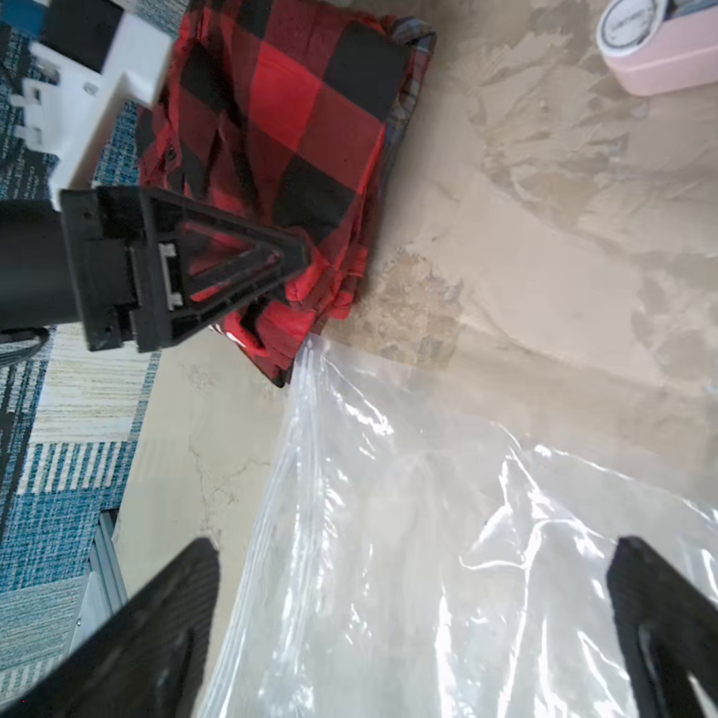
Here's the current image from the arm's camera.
To be aimed dead at the pink dispenser located at x=698, y=18, I should move in my camera view up.
In this image, the pink dispenser located at x=698, y=18 sits on the gripper's right.
The fingertips would draw even with the pink dispenser located at x=698, y=18 after a forward move of 0.13m.
